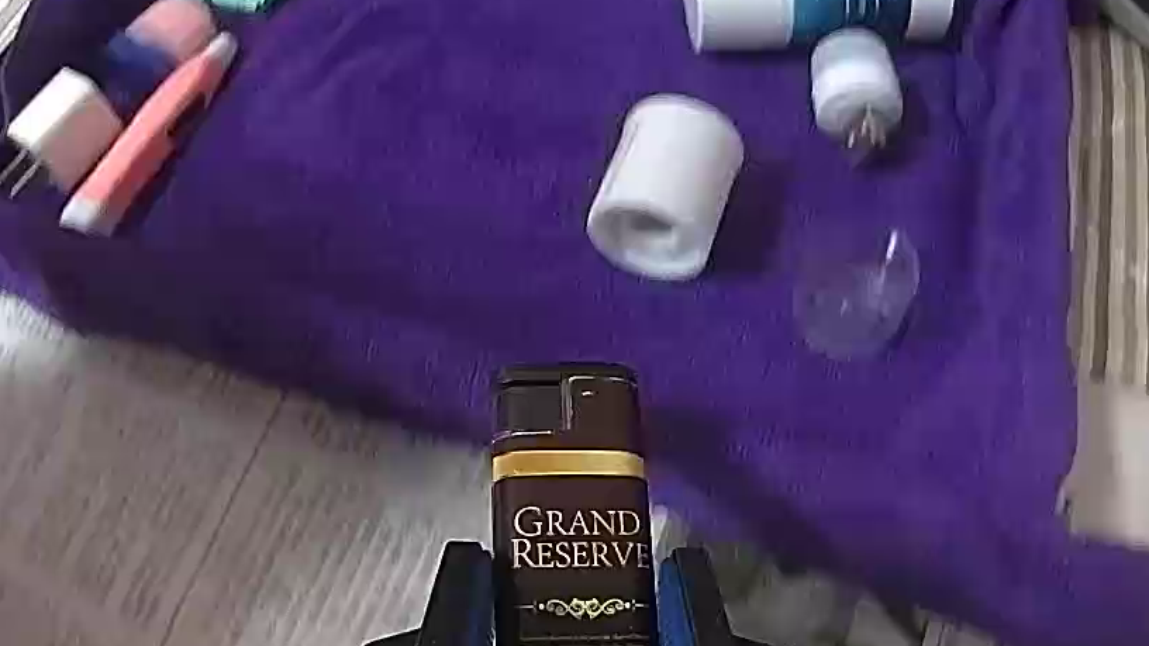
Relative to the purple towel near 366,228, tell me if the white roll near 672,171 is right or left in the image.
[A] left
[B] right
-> B
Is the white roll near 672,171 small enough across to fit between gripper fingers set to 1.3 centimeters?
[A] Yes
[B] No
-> B
